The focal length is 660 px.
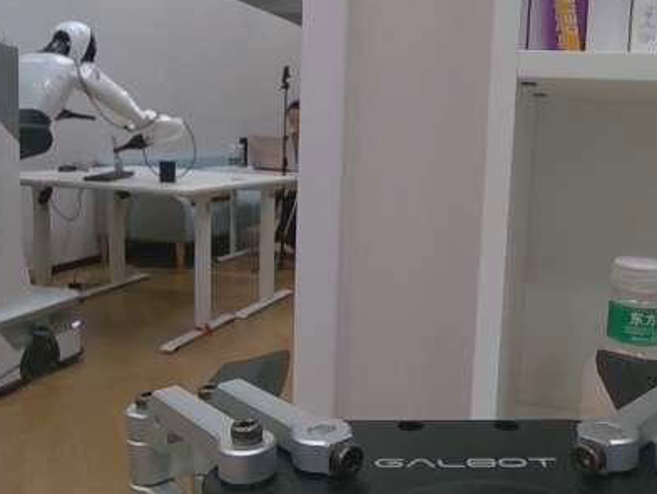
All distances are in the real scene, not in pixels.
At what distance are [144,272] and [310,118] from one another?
413.2 centimetres

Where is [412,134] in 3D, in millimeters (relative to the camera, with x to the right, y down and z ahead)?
(92, -124, 715)

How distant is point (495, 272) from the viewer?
1.479ft

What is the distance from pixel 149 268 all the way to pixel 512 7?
14.951 feet

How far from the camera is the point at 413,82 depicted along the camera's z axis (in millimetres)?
705

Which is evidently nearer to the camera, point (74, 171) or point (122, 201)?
point (74, 171)

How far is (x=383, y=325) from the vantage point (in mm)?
765

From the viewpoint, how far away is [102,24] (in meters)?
4.653

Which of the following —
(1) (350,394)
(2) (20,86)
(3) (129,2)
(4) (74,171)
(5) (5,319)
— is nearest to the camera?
(1) (350,394)

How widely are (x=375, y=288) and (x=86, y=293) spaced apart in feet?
11.593

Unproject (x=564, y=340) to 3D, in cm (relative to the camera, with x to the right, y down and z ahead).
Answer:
(24.9, 10.0, 67.8)

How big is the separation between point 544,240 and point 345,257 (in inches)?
8.98

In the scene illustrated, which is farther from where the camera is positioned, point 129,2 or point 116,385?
point 129,2

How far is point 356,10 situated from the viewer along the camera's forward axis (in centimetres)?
71.5

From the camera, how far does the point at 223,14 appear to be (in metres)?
5.869

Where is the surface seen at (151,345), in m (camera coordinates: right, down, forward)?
(-0.811, 0.453, 3.195)

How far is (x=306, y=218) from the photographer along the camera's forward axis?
76.5cm

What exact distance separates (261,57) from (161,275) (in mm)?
2768

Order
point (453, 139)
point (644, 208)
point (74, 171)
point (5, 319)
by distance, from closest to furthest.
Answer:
point (644, 208)
point (453, 139)
point (5, 319)
point (74, 171)

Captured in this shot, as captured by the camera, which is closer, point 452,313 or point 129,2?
point 452,313

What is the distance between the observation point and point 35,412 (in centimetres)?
248.5

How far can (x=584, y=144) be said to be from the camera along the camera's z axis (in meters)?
0.637

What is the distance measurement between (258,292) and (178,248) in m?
0.856
